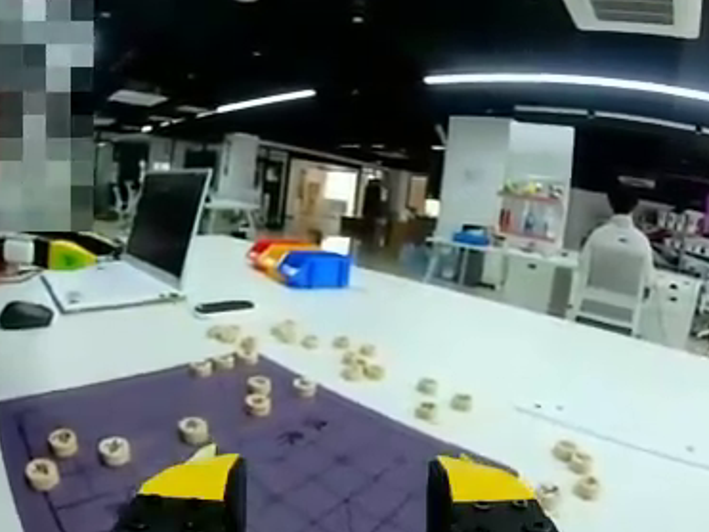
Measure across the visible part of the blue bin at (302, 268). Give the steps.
True size: about 17.5 cm
Opposite edges: (279, 269), (348, 269)
Size in pixels = 348 - 279 = 69 px
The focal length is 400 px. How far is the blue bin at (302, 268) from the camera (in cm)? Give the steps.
Distance from the camera = focal length * true size / size in pixels = 400 * 17.5 / 69 = 101.4 cm
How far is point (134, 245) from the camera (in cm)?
93.3
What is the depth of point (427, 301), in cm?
98.3
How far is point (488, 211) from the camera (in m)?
4.715
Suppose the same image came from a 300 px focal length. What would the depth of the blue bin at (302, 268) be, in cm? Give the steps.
Distance from the camera = focal length * true size / size in pixels = 300 * 17.5 / 69 = 76.1 cm
